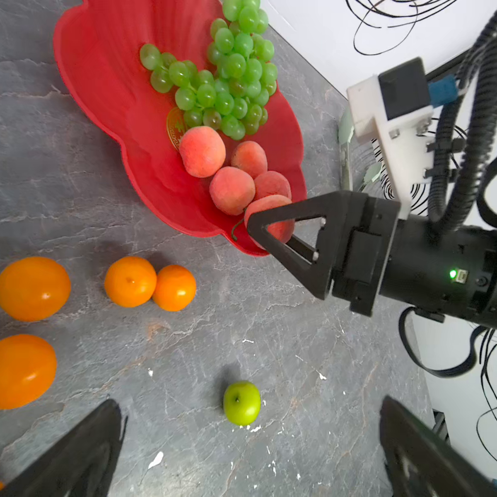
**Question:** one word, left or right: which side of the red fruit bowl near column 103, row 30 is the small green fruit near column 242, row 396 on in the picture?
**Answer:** right

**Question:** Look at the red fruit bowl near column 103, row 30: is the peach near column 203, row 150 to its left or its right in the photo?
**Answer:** right

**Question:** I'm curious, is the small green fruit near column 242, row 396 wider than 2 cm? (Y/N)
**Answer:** Y

